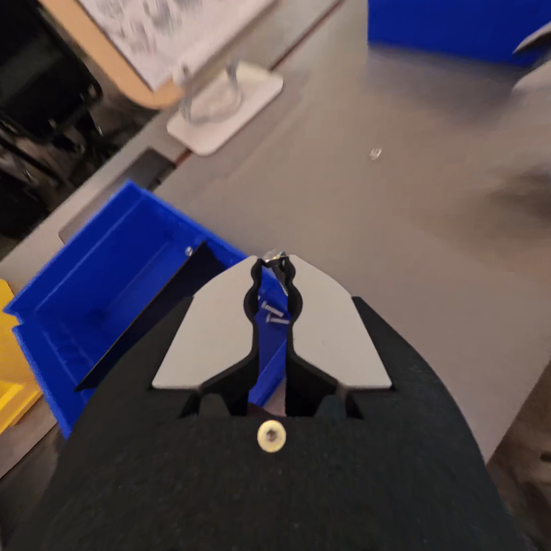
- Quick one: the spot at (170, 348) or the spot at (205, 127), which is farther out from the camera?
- the spot at (205, 127)
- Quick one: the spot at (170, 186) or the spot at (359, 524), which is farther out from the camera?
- the spot at (170, 186)
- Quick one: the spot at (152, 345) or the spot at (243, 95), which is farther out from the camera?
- the spot at (243, 95)
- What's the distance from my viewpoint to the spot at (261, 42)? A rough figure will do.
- 53 cm
